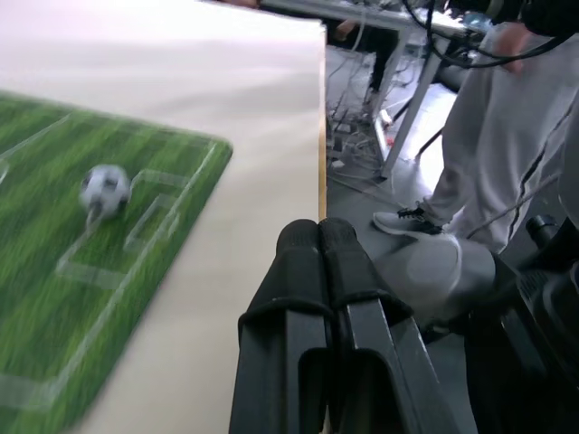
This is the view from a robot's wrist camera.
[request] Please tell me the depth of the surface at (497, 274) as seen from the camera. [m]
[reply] 0.357 m
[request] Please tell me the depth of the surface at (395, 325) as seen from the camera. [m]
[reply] 0.066 m
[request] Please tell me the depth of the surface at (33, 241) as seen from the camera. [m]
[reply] 0.166 m
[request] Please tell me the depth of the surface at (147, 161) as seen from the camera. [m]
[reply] 0.231 m
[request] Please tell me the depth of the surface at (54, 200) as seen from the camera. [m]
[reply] 0.189 m
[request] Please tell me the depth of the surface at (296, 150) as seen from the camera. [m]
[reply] 0.270 m
